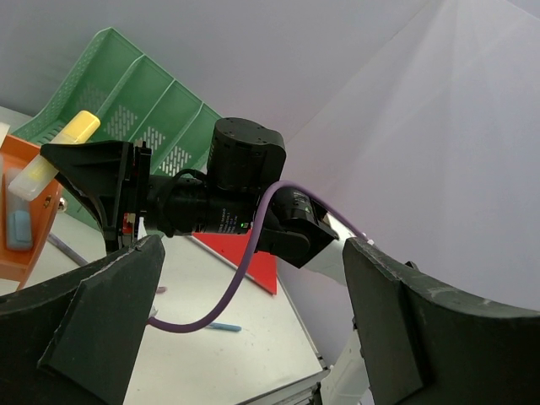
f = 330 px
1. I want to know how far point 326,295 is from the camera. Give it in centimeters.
99.8 cm.
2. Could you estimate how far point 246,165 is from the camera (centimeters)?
30.0 cm.
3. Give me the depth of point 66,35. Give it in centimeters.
67.2 cm.
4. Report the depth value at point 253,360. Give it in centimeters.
73.6 cm.
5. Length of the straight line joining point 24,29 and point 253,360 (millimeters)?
823 mm.
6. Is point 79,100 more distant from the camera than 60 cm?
Yes.
